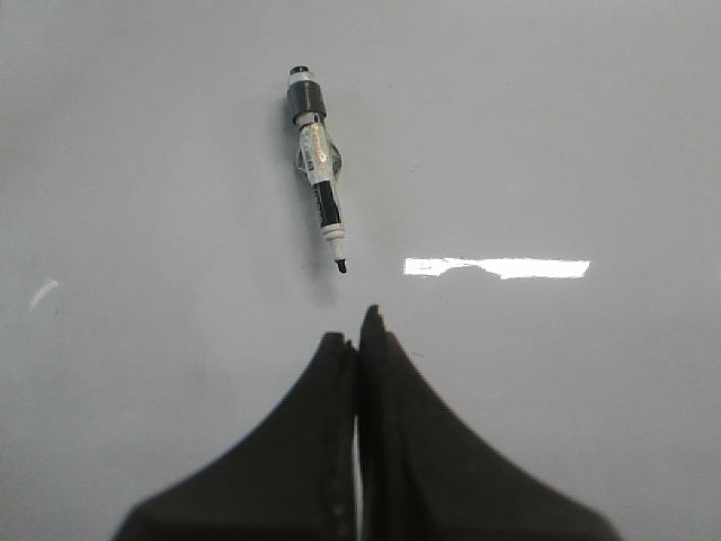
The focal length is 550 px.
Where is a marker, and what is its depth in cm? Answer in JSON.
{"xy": [319, 157], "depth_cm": 35.6}
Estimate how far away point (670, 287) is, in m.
0.361
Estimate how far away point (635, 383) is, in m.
0.353
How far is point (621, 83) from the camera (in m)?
0.382
